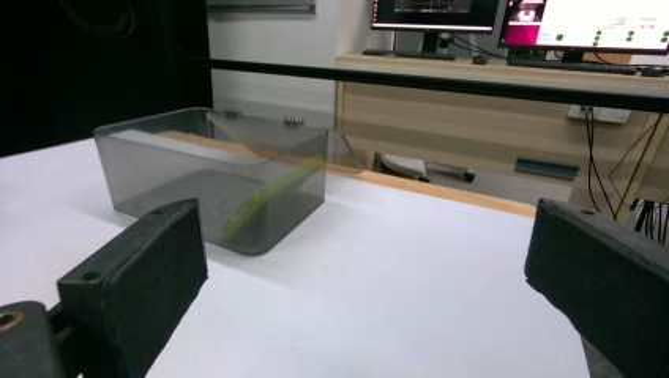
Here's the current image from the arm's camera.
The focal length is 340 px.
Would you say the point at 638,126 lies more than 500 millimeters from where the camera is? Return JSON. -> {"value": true}
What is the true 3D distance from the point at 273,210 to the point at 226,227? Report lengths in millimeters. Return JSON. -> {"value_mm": 49}
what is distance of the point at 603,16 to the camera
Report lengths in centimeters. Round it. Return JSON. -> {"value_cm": 132}
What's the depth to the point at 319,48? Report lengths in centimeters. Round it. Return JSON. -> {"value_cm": 150}
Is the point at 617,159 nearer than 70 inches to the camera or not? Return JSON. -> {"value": true}
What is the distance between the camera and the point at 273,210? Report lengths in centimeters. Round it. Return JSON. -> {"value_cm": 34}
